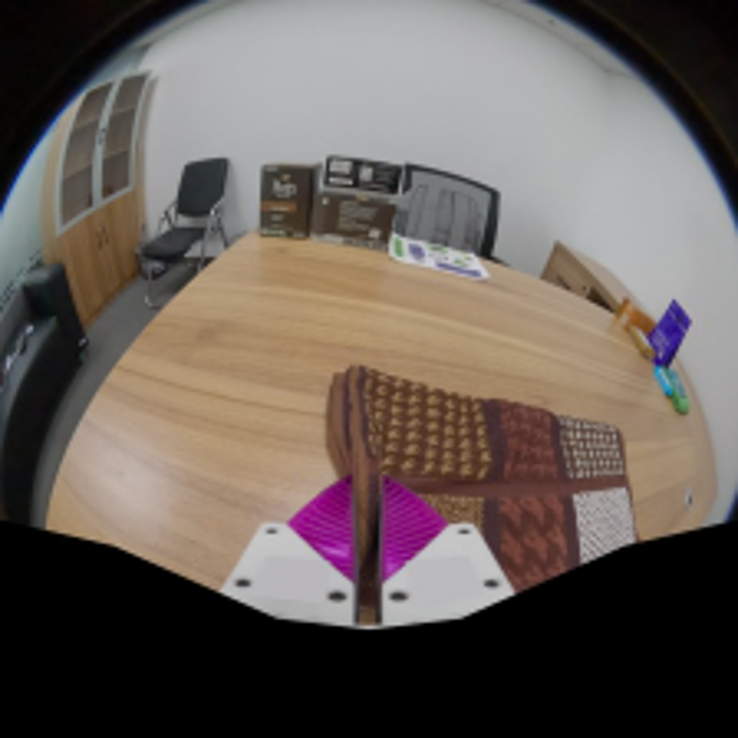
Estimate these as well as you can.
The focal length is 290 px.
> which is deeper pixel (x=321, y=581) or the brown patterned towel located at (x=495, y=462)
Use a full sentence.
When pixel (x=321, y=581) and the brown patterned towel located at (x=495, y=462) are compared by camera distance, the farther is the brown patterned towel located at (x=495, y=462).
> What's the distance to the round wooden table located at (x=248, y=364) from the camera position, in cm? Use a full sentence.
The round wooden table located at (x=248, y=364) sits 26.2 centimeters from the camera.
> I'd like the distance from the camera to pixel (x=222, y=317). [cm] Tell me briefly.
The z-distance from the camera to pixel (x=222, y=317) is 30.3 centimeters.
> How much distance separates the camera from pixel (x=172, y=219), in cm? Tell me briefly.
The depth of pixel (x=172, y=219) is 138.0 centimeters.
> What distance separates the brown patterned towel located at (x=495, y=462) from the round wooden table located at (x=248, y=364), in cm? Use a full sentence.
Measured in 3D, the distance from the brown patterned towel located at (x=495, y=462) to the round wooden table located at (x=248, y=364) is 24.0 centimeters.
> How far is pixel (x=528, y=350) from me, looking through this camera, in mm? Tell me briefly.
From the lens, pixel (x=528, y=350) is about 358 millimeters away.
